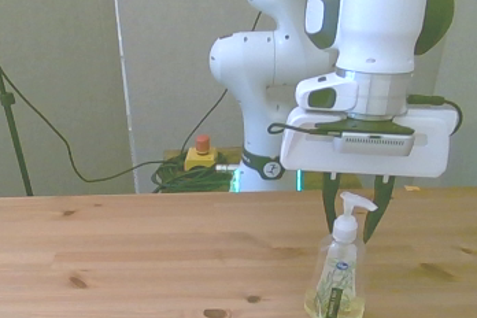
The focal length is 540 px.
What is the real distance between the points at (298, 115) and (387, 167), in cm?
12.7
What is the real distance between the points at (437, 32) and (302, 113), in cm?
20.0
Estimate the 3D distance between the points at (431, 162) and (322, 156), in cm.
12.6
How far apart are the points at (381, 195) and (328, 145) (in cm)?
9.6
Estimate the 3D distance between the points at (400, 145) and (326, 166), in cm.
8.7
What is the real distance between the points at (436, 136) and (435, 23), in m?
0.14
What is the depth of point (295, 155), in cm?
66.4
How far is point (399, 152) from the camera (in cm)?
64.5
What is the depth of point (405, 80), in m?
0.59
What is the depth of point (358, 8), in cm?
57.2
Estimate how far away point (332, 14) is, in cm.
61.7
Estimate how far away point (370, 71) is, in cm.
58.7
